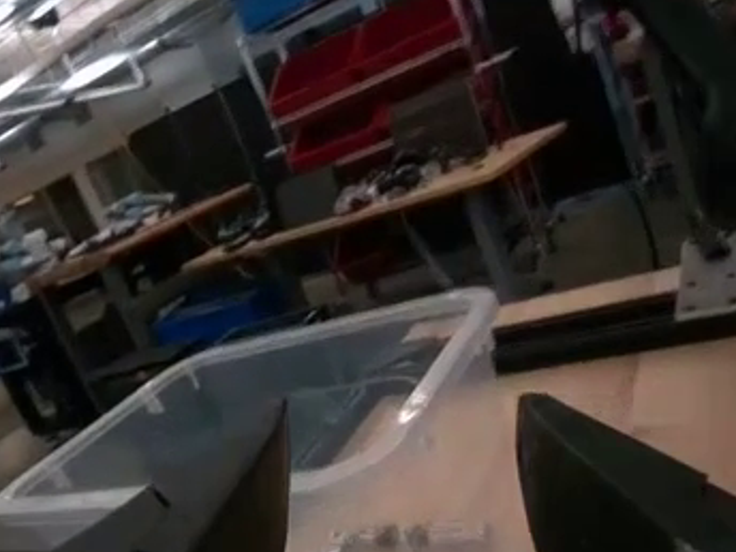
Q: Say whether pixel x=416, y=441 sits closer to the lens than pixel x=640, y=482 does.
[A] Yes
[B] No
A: B
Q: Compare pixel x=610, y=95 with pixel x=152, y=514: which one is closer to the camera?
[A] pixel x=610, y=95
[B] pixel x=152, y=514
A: B
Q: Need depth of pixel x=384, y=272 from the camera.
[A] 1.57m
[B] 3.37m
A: B
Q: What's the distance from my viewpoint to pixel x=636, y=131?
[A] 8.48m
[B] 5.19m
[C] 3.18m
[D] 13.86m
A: C
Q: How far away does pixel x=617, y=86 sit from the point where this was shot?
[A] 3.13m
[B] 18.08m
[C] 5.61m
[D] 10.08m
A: A
